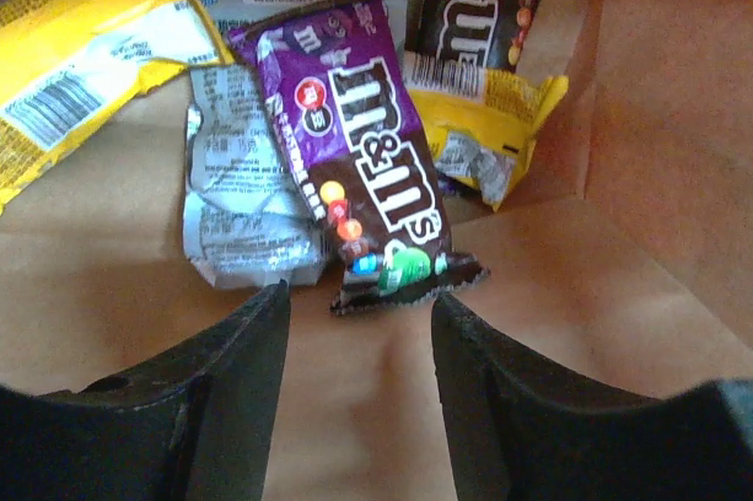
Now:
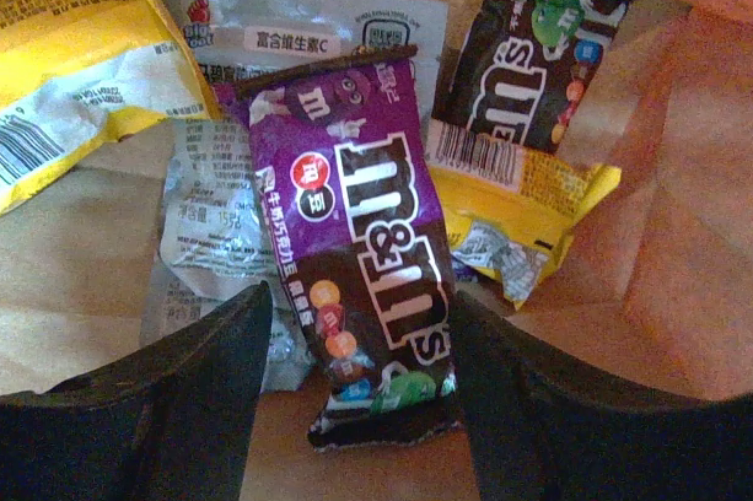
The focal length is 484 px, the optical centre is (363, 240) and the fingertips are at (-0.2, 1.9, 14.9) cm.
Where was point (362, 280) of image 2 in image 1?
[361, 180]
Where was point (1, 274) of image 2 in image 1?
[62, 212]
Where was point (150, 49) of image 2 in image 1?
[170, 7]
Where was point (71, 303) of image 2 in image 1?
[123, 231]
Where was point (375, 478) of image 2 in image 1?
[388, 329]
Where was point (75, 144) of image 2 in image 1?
[114, 95]
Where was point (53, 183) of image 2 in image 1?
[96, 133]
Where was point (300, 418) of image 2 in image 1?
[322, 299]
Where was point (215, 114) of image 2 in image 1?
[227, 58]
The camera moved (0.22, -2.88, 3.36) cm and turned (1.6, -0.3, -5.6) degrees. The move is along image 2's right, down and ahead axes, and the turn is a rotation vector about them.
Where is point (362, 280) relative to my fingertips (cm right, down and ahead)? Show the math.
Same point in image 1: (361, 180)
Lens distortion: small
With the camera's turn undone = (361, 180) rotated by (-1.6, 0.3, 5.6) degrees = (369, 194)
Disparity in y = 194 - 280 = -86 px
Pixels from centre = 194 - 240 = -46 px
Depth = (focal length · move down - pixels from centre · move ahead) / disparity = (484 · (-2.88) - (-46) · 3.36) / (-86) = (-1393.92 - (-154.56)) / (-86) = -1239.36 / (-86) = 14.4 cm
Right of the camera = (x - centre x) · depth / focal length = (362 - 363) · 14.4 / 484 = 0.0 cm
Down from the camera = (y - centre y) · depth / focal length = (280 - 240) · 14.4 / 484 = 1.2 cm
Offset = (right, down, depth) - fingertips = (0.0, 1.2, 14.4) - (-0.2, 1.9, 14.9) = (0.2, -0.7, -0.5) cm
Between the fingers? yes
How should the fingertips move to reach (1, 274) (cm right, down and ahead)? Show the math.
Same point in image 1: (62, 212)
Lens distortion: small
With the camera's turn undone = (62, 212) rotated by (-1.6, 0.3, 5.6) degrees = (70, 197)
Disparity in y = 197 - 274 = -77 px
Pixels from centre = 197 - 240 = -43 px
Depth = (focal length · move down - pixels from centre · move ahead) / disparity = (484 · (-2.88) - (-43) · 3.36) / (-77) = (-1393.92 - (-144.48)) / (-77) = -1249.44 / (-77) = 16.2 cm
Right of the camera ≈ -12.3 cm
Down from the camera ≈ 1.2 cm
Offset = (right, down, depth) - fingertips = (-12.3, 1.2, 16.2) - (-0.2, 1.9, 14.9) = (-12.1, -0.7, 1.3) cm
Between the fingers? no
